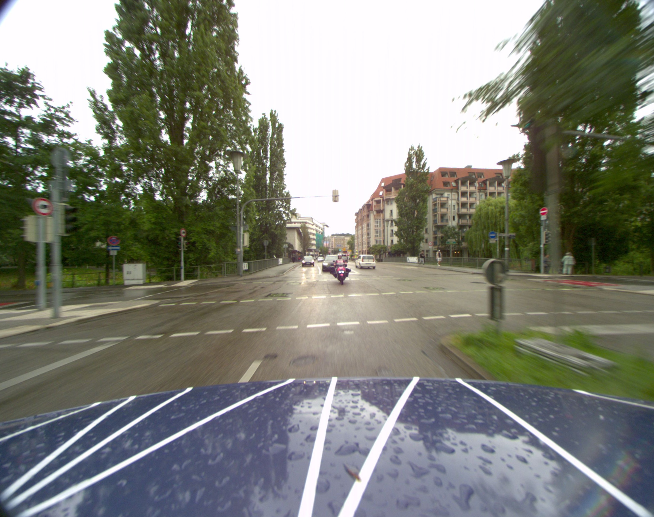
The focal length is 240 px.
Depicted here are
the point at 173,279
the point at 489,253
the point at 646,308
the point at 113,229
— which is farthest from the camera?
the point at 489,253

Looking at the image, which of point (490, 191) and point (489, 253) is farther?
point (490, 191)

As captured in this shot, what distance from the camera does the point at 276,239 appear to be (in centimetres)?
5008

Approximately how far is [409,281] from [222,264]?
14.3 meters

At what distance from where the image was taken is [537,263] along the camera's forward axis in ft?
64.6

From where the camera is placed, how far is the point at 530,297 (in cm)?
932

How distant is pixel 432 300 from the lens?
28.7ft

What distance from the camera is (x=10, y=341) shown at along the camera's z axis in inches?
225

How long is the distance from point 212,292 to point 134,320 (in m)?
5.08

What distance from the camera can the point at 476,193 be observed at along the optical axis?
60031mm

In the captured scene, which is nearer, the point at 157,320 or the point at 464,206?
the point at 157,320

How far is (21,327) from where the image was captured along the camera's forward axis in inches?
262

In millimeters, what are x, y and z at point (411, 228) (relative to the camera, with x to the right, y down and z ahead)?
(17717, -6369, 50120)

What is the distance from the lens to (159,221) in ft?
53.1

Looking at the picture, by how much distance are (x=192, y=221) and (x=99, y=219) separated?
5.12 metres

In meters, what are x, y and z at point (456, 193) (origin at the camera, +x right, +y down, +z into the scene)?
(32.84, -16.32, 59.81)

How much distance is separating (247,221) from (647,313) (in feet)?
67.1

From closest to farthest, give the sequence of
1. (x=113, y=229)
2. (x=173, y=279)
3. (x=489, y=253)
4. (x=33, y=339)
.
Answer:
(x=33, y=339), (x=113, y=229), (x=173, y=279), (x=489, y=253)

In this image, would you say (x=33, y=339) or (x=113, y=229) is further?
(x=113, y=229)

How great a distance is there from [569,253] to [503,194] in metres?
50.3

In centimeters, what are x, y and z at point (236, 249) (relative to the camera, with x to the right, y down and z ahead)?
(-792, -75, 2148)

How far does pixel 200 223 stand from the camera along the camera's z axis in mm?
17780

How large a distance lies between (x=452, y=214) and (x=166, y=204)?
60.7 meters
